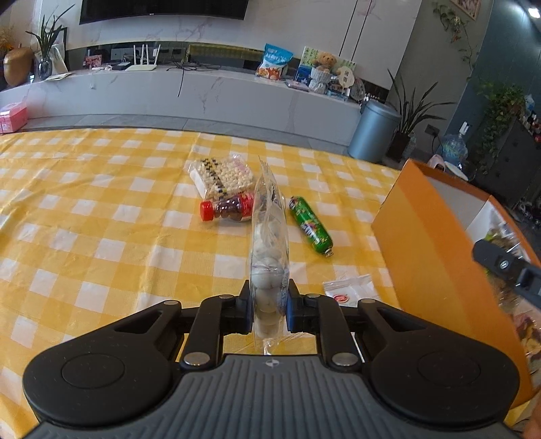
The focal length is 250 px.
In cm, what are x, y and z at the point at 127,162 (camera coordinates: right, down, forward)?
(-21.4, -9.5, 32.2)

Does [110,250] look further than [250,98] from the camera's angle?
No

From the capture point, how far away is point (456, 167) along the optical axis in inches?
67.74

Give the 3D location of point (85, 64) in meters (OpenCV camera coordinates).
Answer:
(-1.414, -1.224, 1.207)

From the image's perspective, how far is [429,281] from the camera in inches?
8.45

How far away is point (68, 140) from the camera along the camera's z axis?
1.103 ft

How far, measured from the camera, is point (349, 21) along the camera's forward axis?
48.27 inches

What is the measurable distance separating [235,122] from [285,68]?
1.707ft

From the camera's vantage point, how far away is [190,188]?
0.31 metres

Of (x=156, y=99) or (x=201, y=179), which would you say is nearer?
(x=201, y=179)

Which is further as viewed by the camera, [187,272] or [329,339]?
[187,272]

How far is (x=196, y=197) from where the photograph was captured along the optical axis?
302mm

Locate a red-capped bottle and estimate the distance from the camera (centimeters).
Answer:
[226,209], 27.2 centimeters

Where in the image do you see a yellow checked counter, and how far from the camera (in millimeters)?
[101,209], 249 millimeters

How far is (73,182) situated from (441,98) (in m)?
2.41

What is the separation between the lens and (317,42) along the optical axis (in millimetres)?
1349

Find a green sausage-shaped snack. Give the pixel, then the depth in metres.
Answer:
(310, 226), 0.286 metres

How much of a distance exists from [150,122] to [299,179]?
1.33 meters

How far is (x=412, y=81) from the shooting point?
1.53m

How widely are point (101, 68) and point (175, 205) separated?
1.74m

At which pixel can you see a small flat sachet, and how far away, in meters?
(348, 290), 0.248 meters
